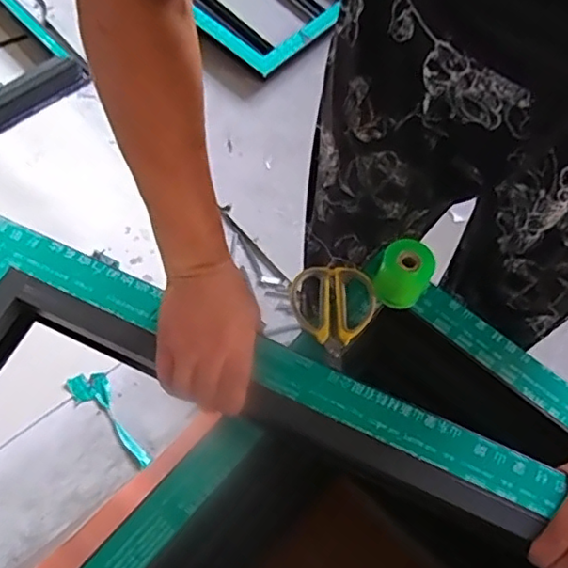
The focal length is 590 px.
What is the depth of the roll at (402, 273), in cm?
61.8
